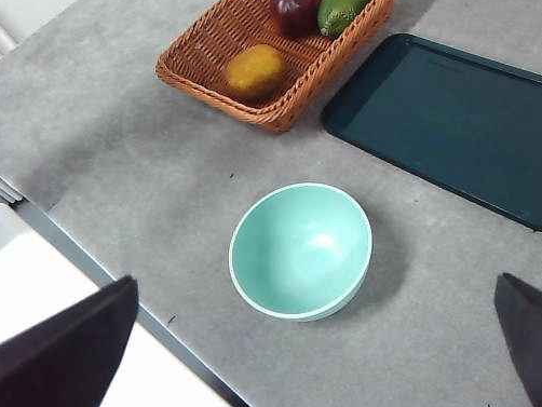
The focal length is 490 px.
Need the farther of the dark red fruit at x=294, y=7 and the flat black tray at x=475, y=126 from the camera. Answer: dark red fruit
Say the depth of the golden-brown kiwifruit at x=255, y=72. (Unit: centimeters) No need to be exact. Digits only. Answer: 53
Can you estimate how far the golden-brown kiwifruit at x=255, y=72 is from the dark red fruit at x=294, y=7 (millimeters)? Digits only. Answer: 96
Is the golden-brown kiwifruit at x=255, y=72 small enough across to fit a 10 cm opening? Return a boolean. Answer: True
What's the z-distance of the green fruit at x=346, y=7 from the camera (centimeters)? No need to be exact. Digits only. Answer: 55
